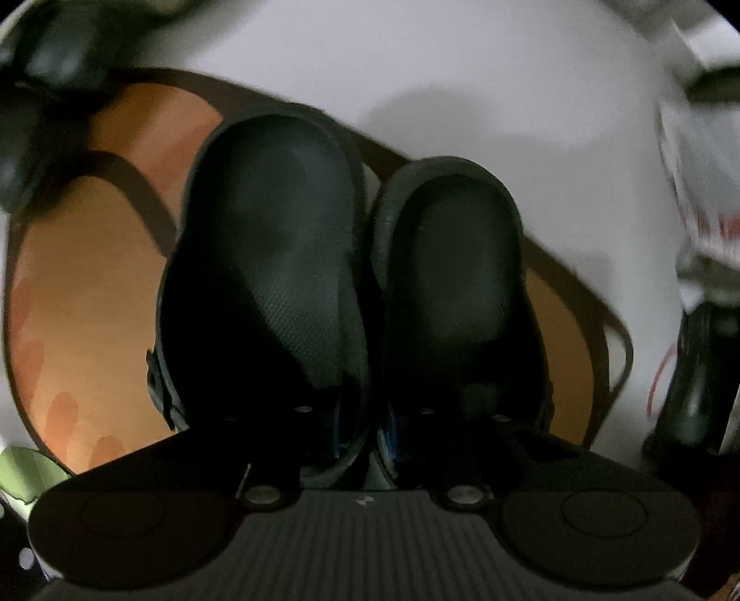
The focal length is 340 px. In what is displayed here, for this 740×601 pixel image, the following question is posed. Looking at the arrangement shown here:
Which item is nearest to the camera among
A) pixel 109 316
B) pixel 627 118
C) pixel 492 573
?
pixel 492 573

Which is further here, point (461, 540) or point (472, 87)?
point (472, 87)

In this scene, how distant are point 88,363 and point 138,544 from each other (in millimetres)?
299

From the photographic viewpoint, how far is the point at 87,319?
23.5 cm

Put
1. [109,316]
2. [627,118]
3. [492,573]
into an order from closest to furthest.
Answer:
[492,573]
[627,118]
[109,316]

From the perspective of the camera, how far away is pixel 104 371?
9.55 inches

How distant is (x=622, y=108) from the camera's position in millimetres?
185

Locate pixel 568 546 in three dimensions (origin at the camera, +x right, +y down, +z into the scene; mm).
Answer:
(33, 38, 40)

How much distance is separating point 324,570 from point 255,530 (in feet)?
0.048

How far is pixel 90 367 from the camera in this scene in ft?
0.787

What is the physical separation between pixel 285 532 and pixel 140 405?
280mm

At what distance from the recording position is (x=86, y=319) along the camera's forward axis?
0.234 meters

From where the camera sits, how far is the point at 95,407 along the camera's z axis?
244 mm

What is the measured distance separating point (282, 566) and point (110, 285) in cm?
29.3

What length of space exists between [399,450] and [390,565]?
0.161 ft

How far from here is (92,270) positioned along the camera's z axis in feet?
0.758

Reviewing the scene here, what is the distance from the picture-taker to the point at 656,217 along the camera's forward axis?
0.236 meters

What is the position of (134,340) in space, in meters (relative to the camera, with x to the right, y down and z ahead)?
(-0.198, 0.023, 0.245)

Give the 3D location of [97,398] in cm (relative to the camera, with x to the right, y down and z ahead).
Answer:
(-25.5, 8.1, 24.4)

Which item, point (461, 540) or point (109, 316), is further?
point (109, 316)

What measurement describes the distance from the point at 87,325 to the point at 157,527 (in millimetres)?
291

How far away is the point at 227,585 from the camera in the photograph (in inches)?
1.37

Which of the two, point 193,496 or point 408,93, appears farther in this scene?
point 408,93
